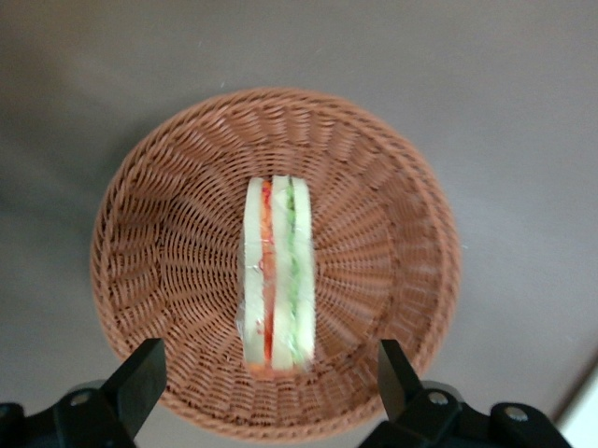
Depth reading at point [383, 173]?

29.4 centimeters.

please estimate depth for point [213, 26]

30.6 centimeters.

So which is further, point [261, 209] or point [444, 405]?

Point [261, 209].

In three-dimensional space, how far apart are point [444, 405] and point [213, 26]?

32.3 centimeters.

